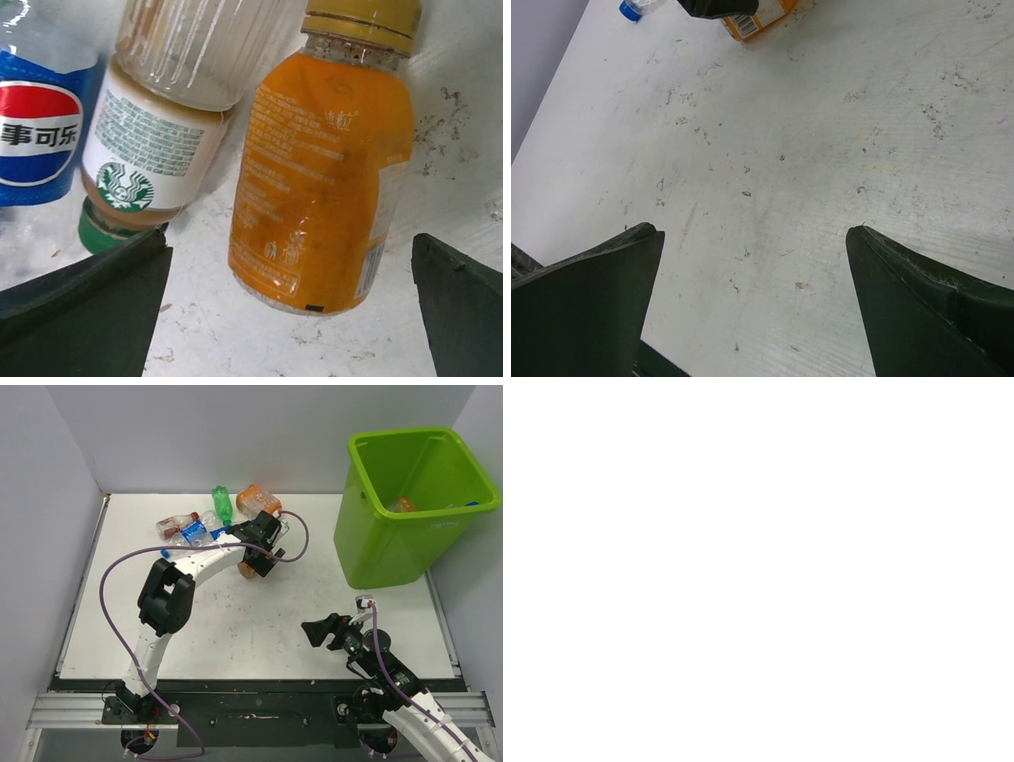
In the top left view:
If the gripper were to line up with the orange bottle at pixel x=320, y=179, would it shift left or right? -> Right.
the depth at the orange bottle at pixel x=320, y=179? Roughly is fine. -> 135 mm.
